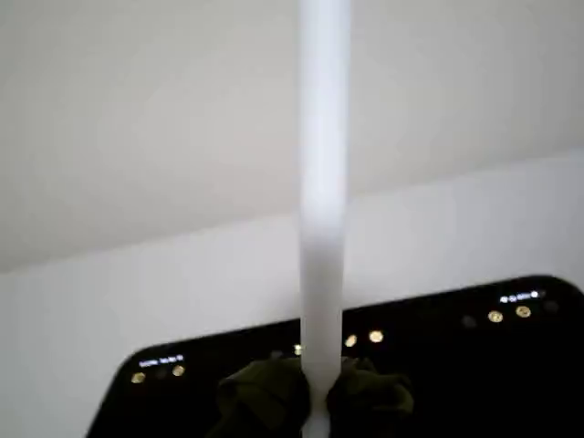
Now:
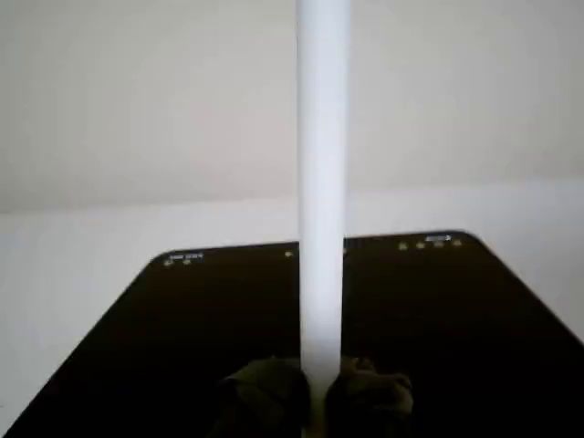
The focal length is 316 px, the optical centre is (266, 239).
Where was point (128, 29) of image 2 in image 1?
[53, 51]
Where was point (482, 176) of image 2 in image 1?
[542, 163]
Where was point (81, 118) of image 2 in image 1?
[29, 170]
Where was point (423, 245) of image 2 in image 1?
[500, 315]
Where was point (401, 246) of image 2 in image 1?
[466, 320]
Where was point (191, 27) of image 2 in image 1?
[132, 33]
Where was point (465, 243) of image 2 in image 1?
[563, 311]
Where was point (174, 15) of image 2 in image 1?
[106, 20]
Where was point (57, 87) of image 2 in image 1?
out of view
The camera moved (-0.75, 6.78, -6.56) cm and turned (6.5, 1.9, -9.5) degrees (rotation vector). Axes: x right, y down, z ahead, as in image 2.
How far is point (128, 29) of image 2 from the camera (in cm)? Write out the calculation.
Same point in image 1: (53, 51)
Lens distortion: small
With the camera's turn undone = (53, 51) rotated by (-6.5, -1.9, 9.5) degrees = (82, 62)
Disparity in x = 82 - 128 = -46 px
Pixels from centre = 82 - 266 = -184 px
Depth = (focal length * move right - pixels from centre * move ahead) / disparity = (316 * (-0.75) - (-184) * (-6.56)) / (-46) = (-237 - 1207.04) / (-46) = -1444.04 / (-46) = 31.4 cm
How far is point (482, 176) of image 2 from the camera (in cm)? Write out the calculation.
Same point in image 1: (542, 163)
Lens distortion: small
With the camera's turn undone = (542, 163) rotated by (-6.5, -1.9, 9.5) degrees = (526, 245)
Disparity in y = 245 - 176 = 69 px
Pixels from centre = 245 - 239 = 6 px
Depth = (focal length * move down - pixels from centre * move ahead) / disparity = (316 * 6.78 - 6 * (-6.56)) / 69 = (2142.48 - (-39.36)) / 69 = 2181.84 / 69 = 31.6 cm
